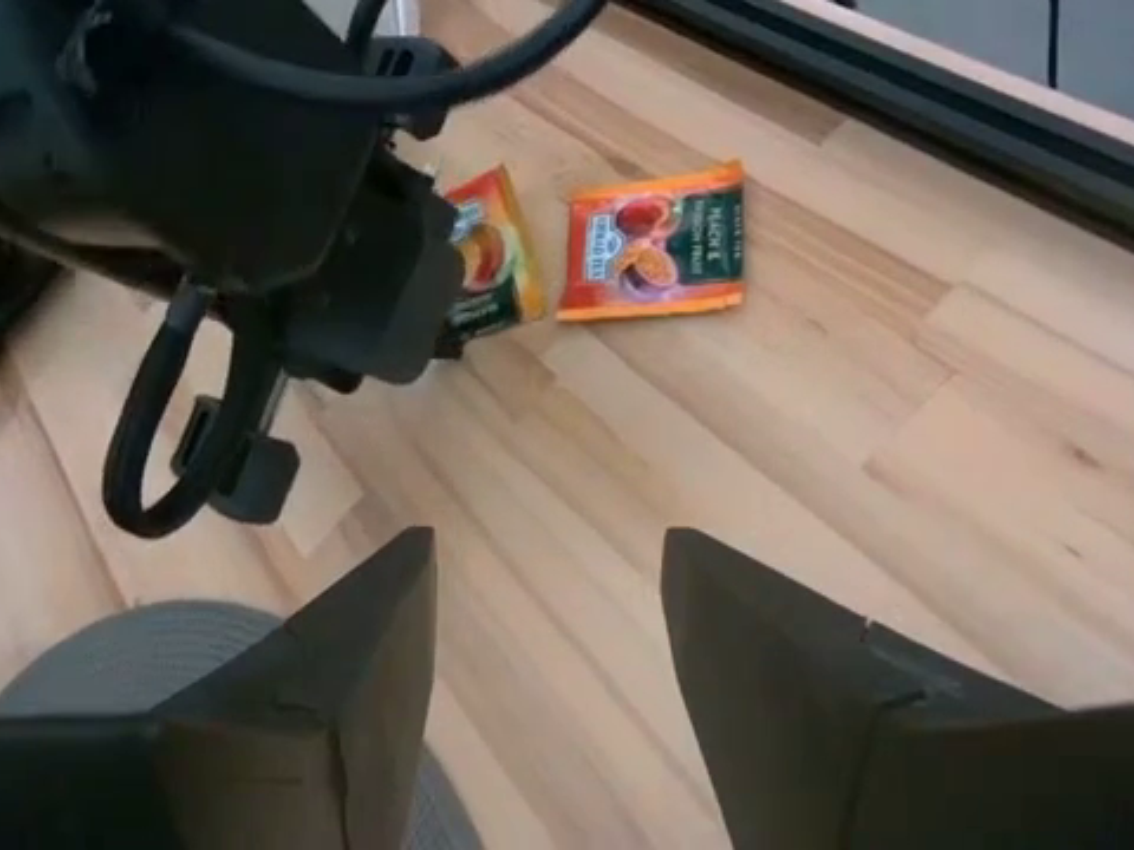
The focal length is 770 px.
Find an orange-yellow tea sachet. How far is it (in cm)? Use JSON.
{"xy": [657, 227], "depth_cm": 31.9}
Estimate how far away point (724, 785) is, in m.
0.088
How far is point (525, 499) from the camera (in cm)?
31.2
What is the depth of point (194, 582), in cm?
37.3
